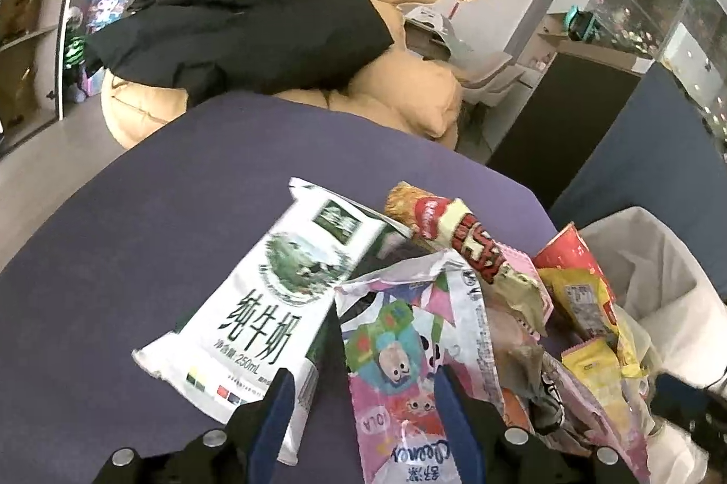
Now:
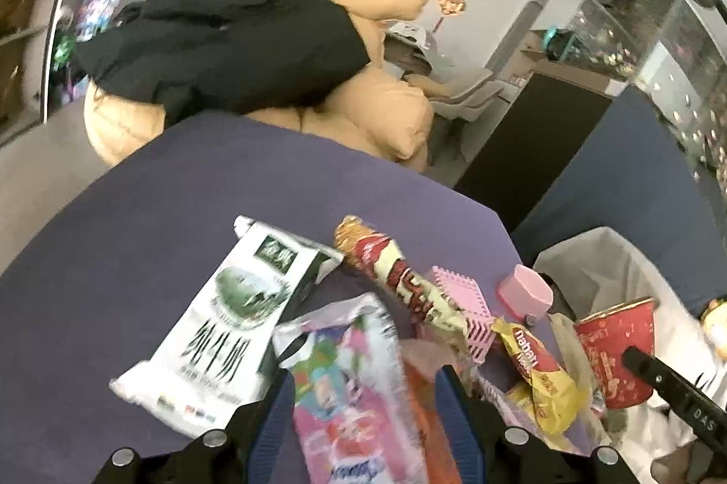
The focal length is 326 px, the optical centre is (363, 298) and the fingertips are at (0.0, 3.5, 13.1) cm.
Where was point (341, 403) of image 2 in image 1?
[416, 374]
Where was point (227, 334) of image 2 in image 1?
[275, 307]
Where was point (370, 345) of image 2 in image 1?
[455, 307]
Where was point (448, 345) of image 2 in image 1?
[511, 311]
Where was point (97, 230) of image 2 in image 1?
[119, 206]
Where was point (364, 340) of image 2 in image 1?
[447, 301]
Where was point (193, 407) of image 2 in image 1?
[226, 389]
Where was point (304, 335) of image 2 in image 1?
[372, 295]
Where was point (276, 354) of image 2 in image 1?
[337, 315]
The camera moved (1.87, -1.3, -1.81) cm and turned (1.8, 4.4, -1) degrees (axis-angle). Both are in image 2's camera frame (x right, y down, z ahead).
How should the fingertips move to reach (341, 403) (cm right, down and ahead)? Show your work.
Same point in image 1: (416, 374)
Lens distortion: small
Without the rotation = (416, 374) rotated by (-1.8, -4.4, 1) degrees = (389, 385)
Disparity in x = 389 − 341 = 48 px
Pixels from centre = 389 − 363 = 26 px
Depth = (focal length × move right − pixels from centre × move ahead) ÷ disparity = (326 × 1.87 − 26 × (-1.81)) ÷ 48 = (609.62 − (-47.06)) ÷ 48 = 656.68 ÷ 48 = 13.7 cm
Right of the camera ≈ -1.0 cm
Down from the camera ≈ 4.6 cm
From the fingertips = (right, down, depth) − fingertips = (-1.0, 4.6, 13.7) − (0.0, 3.5, 13.1) = (-1.0, 1.1, 0.6) cm
Would closing now pinch that exact spot? maybe
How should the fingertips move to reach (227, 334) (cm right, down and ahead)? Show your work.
Same point in image 1: (275, 307)
Lens distortion: too large to triangulate
Depth by eye ≈ 16.3 cm
Right of the camera ≈ -7.3 cm
Down from the camera ≈ 1.9 cm
From the fingertips = (right, down, depth) − fingertips = (-7.3, 1.9, 16.3) − (0.0, 3.5, 13.1) = (-7.3, -1.6, 3.2) cm
Would closing now pinch that exact spot? no
